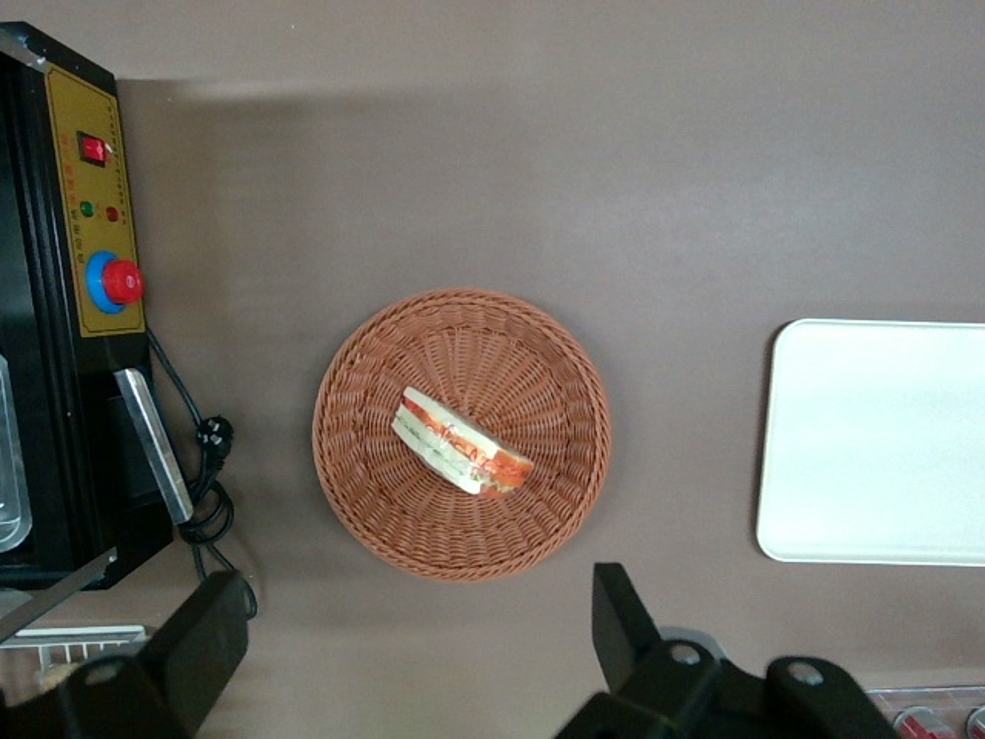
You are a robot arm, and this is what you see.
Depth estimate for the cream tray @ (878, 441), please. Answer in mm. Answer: It's about 637mm away.
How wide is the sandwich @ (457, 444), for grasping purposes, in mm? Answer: roughly 55mm
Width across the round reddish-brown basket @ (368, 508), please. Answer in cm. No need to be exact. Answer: 29cm or so.
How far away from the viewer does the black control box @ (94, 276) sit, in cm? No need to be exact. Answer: Close to 53cm.
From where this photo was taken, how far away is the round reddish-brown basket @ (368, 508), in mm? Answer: Somewhere near 615mm.
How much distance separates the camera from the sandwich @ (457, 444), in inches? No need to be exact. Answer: It's about 22in away.
